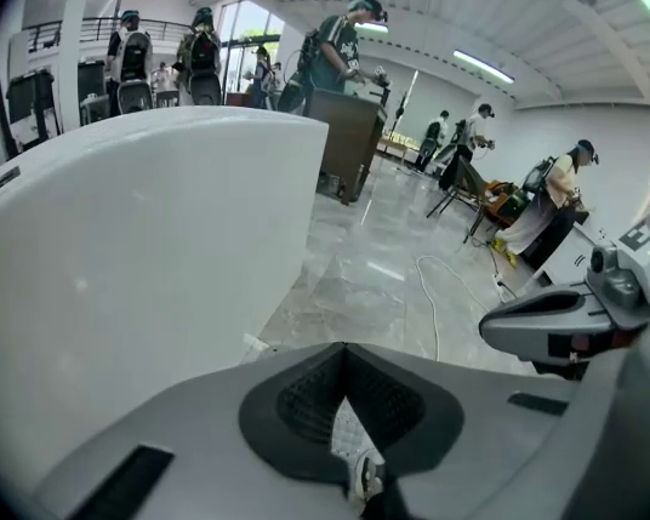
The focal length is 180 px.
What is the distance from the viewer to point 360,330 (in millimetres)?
649

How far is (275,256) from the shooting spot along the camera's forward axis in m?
0.480

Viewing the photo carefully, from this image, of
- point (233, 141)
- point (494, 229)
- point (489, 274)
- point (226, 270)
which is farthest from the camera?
point (494, 229)

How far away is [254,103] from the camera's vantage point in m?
2.552

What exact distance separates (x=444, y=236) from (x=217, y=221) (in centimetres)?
168.2

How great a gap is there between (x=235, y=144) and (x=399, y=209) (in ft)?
5.466

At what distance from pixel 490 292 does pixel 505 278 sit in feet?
1.501

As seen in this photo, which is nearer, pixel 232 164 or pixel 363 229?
pixel 232 164

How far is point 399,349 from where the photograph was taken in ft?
1.997

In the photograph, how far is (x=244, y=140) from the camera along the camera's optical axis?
20.5cm

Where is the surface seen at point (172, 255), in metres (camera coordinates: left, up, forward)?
(0.174, 0.004, 0.181)

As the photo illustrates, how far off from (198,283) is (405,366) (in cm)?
27.5

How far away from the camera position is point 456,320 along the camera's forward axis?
0.749 meters

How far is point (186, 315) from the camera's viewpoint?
233 millimetres

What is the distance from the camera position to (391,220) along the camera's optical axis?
4.549ft

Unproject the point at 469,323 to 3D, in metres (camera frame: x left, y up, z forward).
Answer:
(-0.732, -0.333, 0.750)

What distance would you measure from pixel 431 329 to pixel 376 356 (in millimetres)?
789

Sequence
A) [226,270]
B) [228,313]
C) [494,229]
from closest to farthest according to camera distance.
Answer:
[226,270] < [228,313] < [494,229]

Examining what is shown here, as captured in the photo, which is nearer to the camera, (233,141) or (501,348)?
(501,348)

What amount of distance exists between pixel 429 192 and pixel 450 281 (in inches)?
85.15

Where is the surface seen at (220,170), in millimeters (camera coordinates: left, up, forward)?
(129, 107, 195)

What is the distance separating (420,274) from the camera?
95.6 cm

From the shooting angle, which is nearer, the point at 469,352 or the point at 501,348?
the point at 501,348
